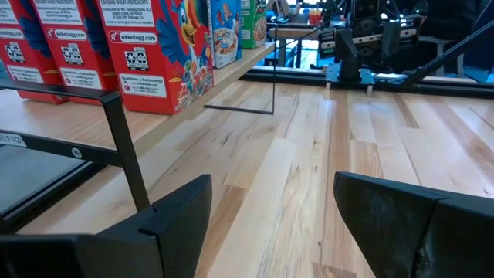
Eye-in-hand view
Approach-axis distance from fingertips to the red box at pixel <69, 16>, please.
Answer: 8.5 cm
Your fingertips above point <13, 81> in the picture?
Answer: No
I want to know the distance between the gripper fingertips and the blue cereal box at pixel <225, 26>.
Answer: 24.6 cm
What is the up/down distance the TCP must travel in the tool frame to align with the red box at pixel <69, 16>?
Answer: Up 7.7 cm
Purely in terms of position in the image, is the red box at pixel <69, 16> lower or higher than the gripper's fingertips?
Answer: Higher
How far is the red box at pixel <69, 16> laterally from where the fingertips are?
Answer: Left 12.9 cm
